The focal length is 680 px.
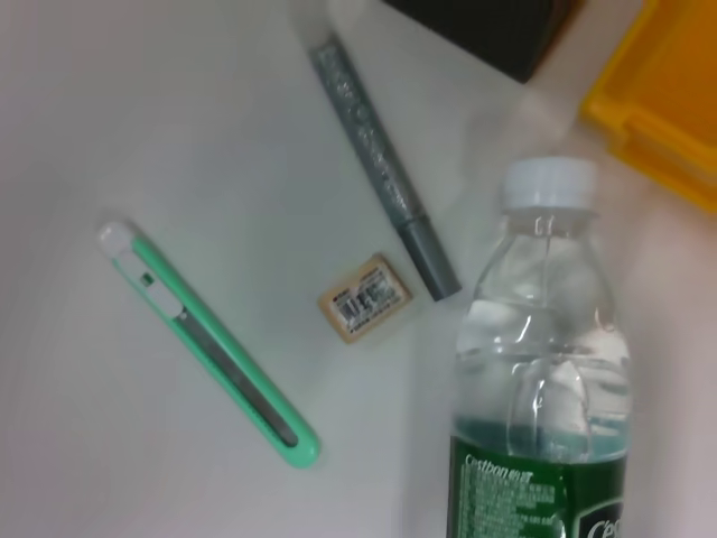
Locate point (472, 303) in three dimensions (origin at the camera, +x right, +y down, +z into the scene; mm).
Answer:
(38, 12, 244)

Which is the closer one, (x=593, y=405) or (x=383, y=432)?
(x=593, y=405)

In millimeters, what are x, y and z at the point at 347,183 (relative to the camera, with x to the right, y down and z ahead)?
(-7, -36, 276)

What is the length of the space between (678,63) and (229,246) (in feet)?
0.582

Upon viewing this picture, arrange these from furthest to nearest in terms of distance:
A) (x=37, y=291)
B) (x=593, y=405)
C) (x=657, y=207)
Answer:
(x=37, y=291)
(x=657, y=207)
(x=593, y=405)

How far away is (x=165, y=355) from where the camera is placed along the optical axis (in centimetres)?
28.7

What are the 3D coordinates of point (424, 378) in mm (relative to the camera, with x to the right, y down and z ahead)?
(23, 43, 273)

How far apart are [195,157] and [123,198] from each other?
0.036 metres

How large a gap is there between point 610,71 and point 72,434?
253mm

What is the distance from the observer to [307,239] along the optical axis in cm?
27.9

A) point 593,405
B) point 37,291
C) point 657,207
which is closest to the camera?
point 593,405

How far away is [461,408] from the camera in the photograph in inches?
9.13

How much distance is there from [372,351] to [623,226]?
0.109 metres

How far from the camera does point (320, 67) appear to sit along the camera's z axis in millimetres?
272

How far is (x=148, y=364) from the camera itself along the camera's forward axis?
0.288m

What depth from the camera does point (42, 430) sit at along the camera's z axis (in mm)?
295

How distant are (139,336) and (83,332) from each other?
0.025 m

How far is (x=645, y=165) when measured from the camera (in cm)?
23.2

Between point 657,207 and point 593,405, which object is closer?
point 593,405

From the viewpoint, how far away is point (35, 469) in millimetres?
296

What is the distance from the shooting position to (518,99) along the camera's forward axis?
266 mm

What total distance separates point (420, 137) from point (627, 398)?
0.125 meters
